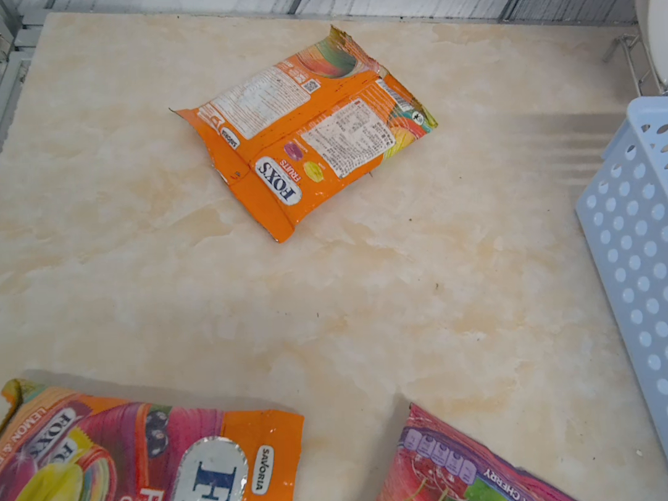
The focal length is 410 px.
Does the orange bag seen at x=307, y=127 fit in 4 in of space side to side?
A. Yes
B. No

B

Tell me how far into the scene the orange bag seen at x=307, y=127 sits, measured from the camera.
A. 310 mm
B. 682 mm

A

